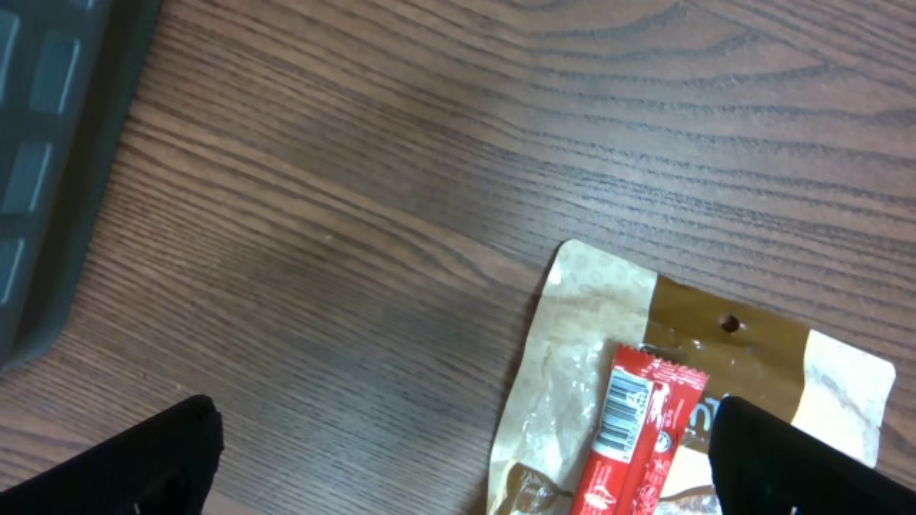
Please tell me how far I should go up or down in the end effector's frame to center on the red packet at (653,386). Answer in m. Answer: Move the gripper 0.05 metres down.
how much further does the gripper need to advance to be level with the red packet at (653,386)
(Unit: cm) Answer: 6 centimetres along the approach axis.
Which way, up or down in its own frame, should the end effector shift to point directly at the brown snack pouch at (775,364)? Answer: It's down.
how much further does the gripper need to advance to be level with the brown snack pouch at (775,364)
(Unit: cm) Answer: 8 centimetres along the approach axis.
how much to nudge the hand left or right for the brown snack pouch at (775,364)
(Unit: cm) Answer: 13 centimetres right, approximately.
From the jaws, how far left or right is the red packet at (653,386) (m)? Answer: Looks like 0.07 metres right.
